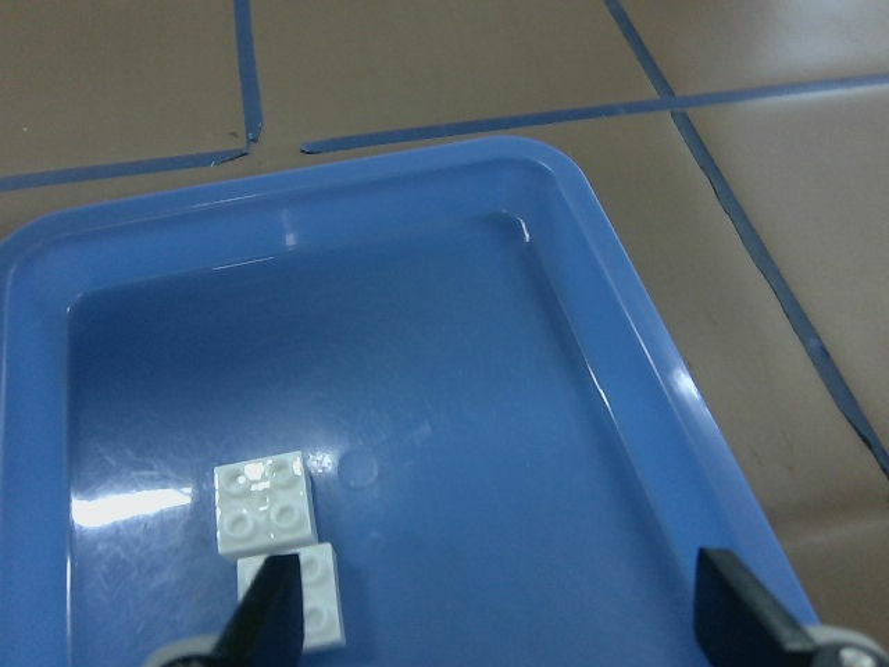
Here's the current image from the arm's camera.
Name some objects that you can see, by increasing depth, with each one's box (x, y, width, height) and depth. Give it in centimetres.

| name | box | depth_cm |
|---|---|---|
| white toy brick | [238, 543, 106, 109] | 20.7 |
| white toy brick | [214, 452, 103, 107] | 22.6 |
| blue plastic tray | [0, 139, 815, 528] | 26.0 |

